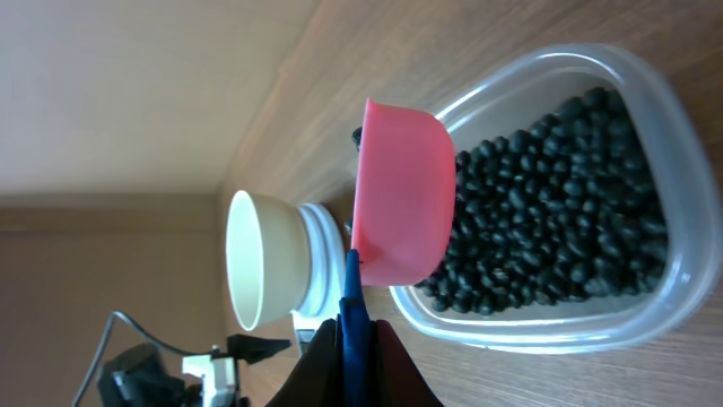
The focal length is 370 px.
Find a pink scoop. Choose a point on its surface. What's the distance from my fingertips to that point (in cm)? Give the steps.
Where the fingertips would meet: at (357, 337), depth: about 9.5 cm
Pink scoop: at (404, 175), depth: about 13.6 cm
Forward = object depth - fingertip depth = 13.6 - 9.5 = 4.1 cm
Right of the fingertips: about 1.8 cm
Down from the fingertips: about -4.5 cm
Total distance = sqrt(forward^2 + right^2 + down^2) = sqrt(4.1^2 + 1.8^2 + (-4.5)^2) = 6.3 cm
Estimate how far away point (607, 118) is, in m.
0.152
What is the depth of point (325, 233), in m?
0.423
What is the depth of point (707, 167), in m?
0.108
